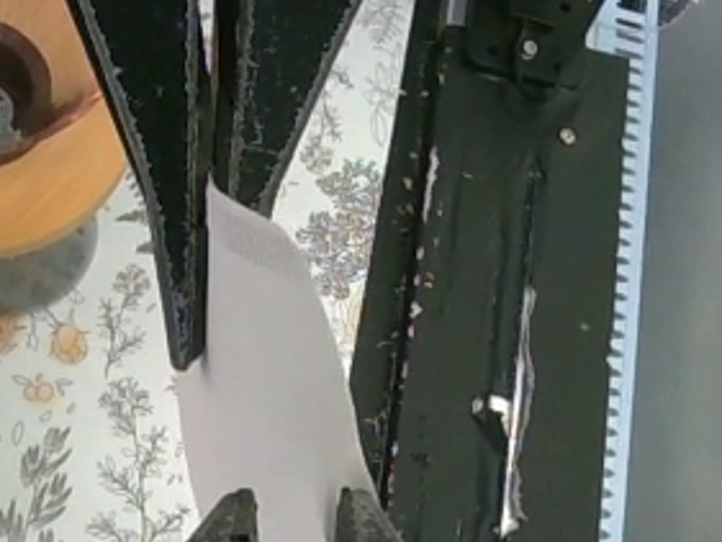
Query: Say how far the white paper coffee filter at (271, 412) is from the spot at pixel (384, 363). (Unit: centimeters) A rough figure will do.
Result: Looks like 36cm.
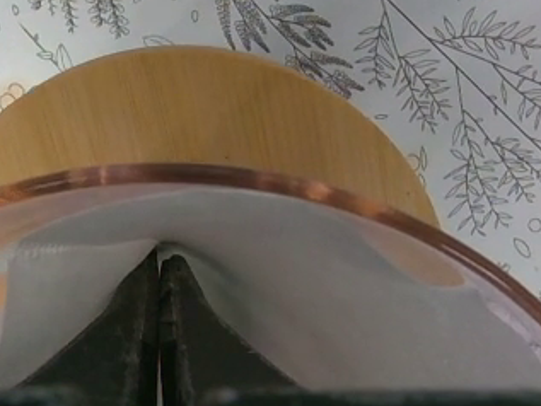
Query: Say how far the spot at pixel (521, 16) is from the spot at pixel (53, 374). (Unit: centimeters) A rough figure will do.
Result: Looks like 25cm.
